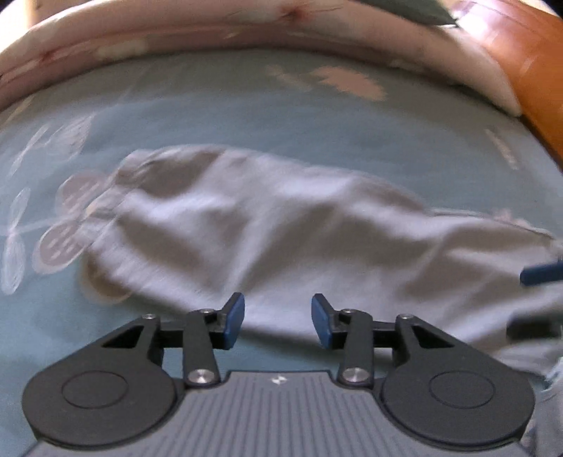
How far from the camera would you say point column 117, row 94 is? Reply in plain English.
From the lens, point column 117, row 94 is about 31.2 cm away.

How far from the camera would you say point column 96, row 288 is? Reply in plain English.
From the lens, point column 96, row 288 is about 16.4 cm away.

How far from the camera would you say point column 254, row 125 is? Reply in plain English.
From the lens, point column 254, row 125 is about 28.9 cm away.

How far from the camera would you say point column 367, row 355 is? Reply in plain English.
From the lens, point column 367, row 355 is about 6.8 cm away.

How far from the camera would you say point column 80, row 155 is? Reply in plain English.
From the lens, point column 80, row 155 is about 23.5 cm away.

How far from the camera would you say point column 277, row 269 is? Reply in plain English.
From the lens, point column 277, row 269 is about 19.5 cm away.

